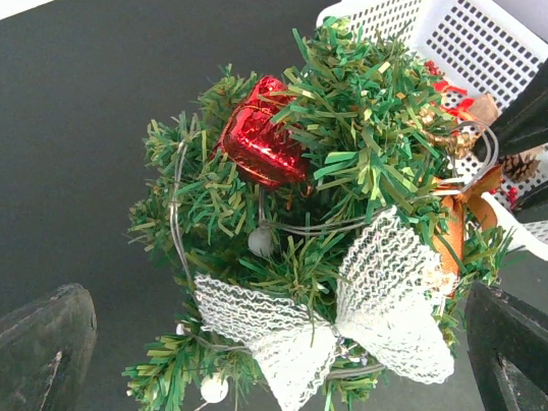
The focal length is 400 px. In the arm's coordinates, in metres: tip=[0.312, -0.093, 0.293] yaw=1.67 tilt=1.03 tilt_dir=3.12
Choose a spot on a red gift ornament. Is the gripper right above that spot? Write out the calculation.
Red gift ornament: at (256, 143)
Going straight down, the gripper lands at: (237, 365)
Error right in the image ~ -0.005 m, ignoring height (the point only appears right of the landing spot because of the viewpoint)
Error up in the image ~ 0.069 m
Image right, in the arm's axes = (cos(yaw), sin(yaw)) = (cos(1.67), sin(1.67)) = (-0.099, 0.995)
Image up, in the arm's axes = (-sin(yaw), cos(yaw)) = (-0.995, -0.099)
Move = error right * image right + error up * image up = -0.005 * (-0.099, 0.995) + 0.069 * (-0.995, -0.099) = (-0.068, -0.012) m
Goal = tip + move = (0.312, -0.093) + (-0.068, -0.012) = (0.244, -0.105) m
Distance to move = sqrt((-0.068)**2 + (-0.012)**2) = 0.069 m
Lined up (within 0.02 m)? 0.069 >= 0.02, so no
